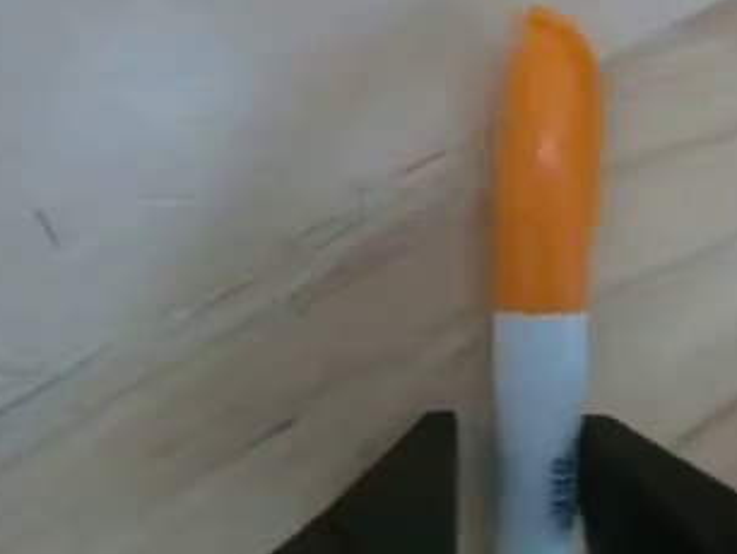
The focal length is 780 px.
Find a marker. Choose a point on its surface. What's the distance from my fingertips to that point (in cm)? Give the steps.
Where the fingertips would meet: pixel (523, 456), depth ≈ 11.0 cm
Marker: pixel (535, 338), depth ≈ 8.3 cm
Forward = object depth - fingertip depth = 8.3 - 11.0 = -2.7 cm
Right of the fingertips ≈ -0.1 cm
Down from the fingertips ≈ -1.7 cm
Total distance = √(forward² + right² + down²) = √((-2.7)² + (-0.1)² + (-1.7)²) = 3.2 cm
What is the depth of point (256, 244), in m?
0.08
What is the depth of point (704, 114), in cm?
8.5
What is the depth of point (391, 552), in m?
0.07
